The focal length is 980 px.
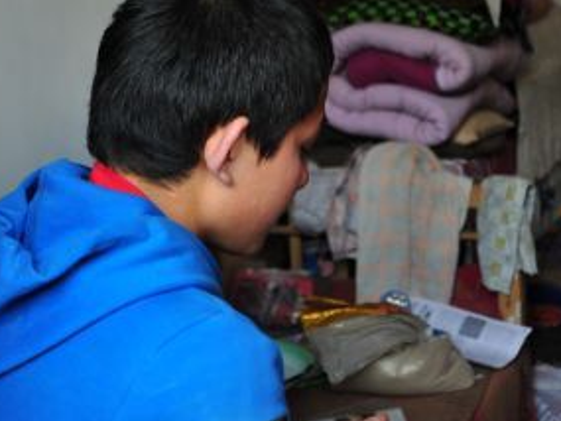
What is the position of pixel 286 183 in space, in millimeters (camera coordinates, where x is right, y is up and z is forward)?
(6, 25, 940)

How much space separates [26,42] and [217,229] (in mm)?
1080

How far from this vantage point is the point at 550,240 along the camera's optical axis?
3.34 m

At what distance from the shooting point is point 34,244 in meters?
0.88

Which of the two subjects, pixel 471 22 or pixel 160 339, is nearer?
pixel 160 339

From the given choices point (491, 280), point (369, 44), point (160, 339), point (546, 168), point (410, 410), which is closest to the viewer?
point (160, 339)

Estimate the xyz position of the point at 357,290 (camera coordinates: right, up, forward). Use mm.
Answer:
(186, -193, 2375)

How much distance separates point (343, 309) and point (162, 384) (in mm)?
1263

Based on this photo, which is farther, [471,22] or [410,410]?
[471,22]

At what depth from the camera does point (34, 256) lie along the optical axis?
0.86 metres

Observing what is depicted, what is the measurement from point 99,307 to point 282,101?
0.24 meters

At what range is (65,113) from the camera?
2.01m

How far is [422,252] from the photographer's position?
2.36m

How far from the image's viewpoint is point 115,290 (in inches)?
31.9

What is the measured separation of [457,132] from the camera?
262cm

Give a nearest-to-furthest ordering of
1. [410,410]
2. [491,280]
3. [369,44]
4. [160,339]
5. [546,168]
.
1. [160,339]
2. [410,410]
3. [491,280]
4. [369,44]
5. [546,168]

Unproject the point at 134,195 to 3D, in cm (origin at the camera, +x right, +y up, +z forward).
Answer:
(-13, 1, 88)

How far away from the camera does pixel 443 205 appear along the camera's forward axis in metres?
2.34

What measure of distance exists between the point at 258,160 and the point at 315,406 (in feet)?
3.41

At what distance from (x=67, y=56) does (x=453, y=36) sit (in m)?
1.05

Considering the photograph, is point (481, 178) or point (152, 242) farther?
point (481, 178)

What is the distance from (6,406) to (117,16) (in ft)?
1.15

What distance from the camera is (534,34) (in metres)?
3.59
